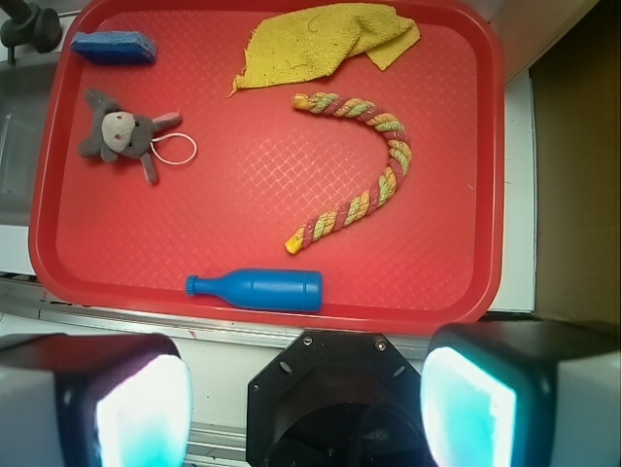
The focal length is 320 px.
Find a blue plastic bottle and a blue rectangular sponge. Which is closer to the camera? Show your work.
Blue plastic bottle: pixel (259, 289), depth ≈ 25.3 cm
Blue rectangular sponge: pixel (114, 46), depth ≈ 27.9 cm
Depths: 25.3 < 27.9
Closer to the camera: blue plastic bottle
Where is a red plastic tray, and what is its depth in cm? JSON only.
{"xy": [492, 195], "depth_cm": 26.2}
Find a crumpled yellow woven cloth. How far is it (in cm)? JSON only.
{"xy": [326, 44], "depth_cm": 27.1}
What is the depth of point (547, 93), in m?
0.262
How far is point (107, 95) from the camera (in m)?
0.275
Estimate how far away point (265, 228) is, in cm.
28.1
